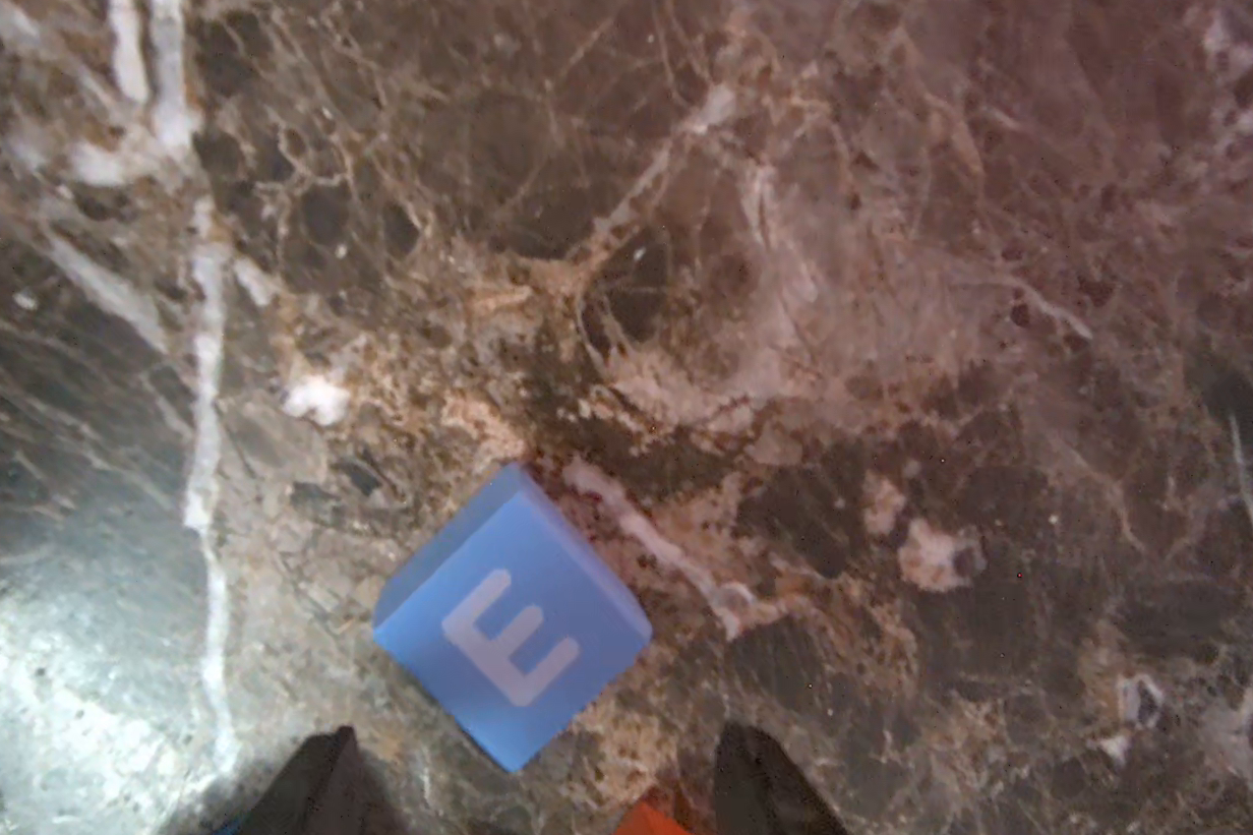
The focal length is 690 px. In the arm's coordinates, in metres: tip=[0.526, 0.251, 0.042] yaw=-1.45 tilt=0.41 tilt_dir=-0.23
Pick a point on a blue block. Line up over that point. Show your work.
Blue block: pixel (505, 612)
Where the gripper would land: (523, 745)
Offset right in the picture: about -0.003 m
Offset up in the picture: about 0.019 m
Picture right, in the arm's axes = (cos(yaw), sin(yaw)) = (cos(-1.45), sin(-1.45)) = (0.121, -0.993)
Picture up, in the arm's axes = (-sin(yaw), cos(yaw)) = (0.993, 0.121)
Move = offset right * picture right + offset up * picture up = -0.003 * (0.121, -0.993) + 0.019 * (0.993, 0.121) = (0.019, 0.005) m
Goal = tip + move = (0.526, 0.251) + (0.019, 0.005) = (0.545, 0.256) m
Length of the move = sqrt(0.019^2 + 0.005^2) = 0.01965 m
Lined up before the move (within 0.02 m)? 0.01965 < 0.02, so yes
